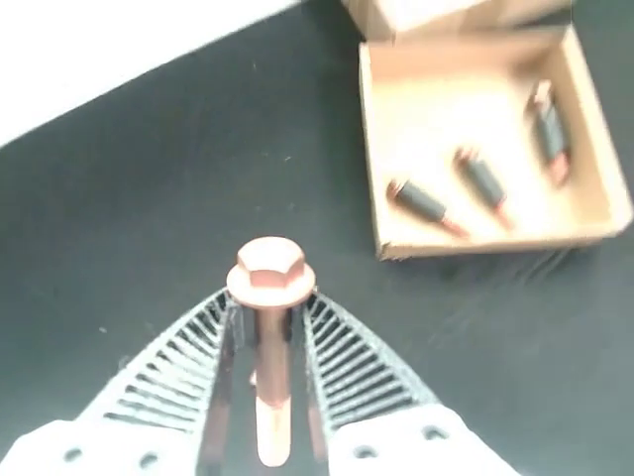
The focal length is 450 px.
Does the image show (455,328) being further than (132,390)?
Yes

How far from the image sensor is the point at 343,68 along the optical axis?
369mm

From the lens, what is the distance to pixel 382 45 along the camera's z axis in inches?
13.41

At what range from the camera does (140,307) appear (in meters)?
0.300

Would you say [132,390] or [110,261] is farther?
[110,261]

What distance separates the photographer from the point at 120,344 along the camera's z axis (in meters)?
0.292

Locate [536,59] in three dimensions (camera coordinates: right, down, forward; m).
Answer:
(0.182, -0.138, 0.362)

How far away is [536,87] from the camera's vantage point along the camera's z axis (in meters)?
0.364

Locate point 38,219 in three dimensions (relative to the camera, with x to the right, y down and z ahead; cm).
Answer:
(-19.2, -0.9, 32.0)

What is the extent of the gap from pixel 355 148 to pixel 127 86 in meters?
0.186

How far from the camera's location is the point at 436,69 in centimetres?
36.4

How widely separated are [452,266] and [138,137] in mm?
250

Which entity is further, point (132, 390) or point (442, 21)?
point (442, 21)

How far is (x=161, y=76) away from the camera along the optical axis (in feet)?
1.184

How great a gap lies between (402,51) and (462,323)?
0.204 metres

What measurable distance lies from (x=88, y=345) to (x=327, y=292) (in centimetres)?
15.9

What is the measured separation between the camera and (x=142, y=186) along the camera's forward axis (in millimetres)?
328

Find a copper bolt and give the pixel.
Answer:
(269, 283)
